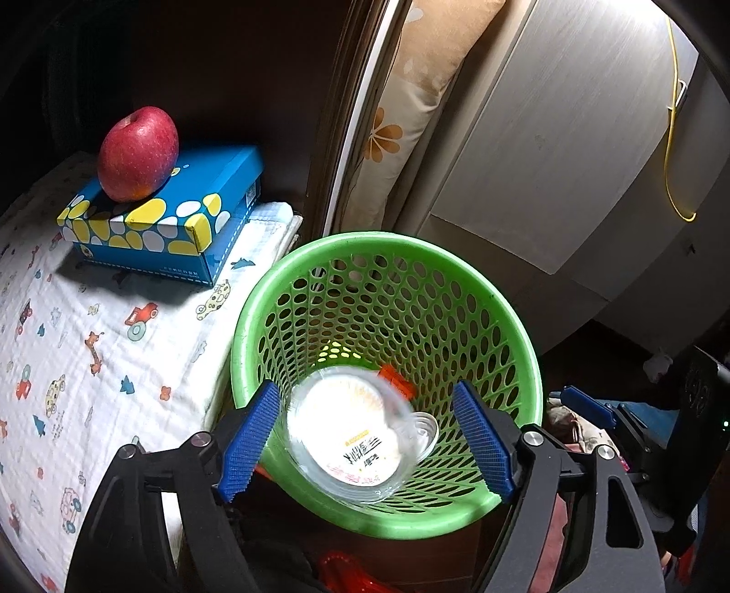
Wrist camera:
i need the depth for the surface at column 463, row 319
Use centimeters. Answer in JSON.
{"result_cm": 31.2}
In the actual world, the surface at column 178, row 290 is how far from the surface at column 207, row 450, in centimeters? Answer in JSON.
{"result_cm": 22.7}
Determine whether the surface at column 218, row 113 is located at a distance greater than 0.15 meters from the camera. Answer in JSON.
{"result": true}
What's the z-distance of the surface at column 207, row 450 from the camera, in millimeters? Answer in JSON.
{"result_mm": 66}
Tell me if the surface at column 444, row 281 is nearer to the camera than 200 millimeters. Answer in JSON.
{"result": false}
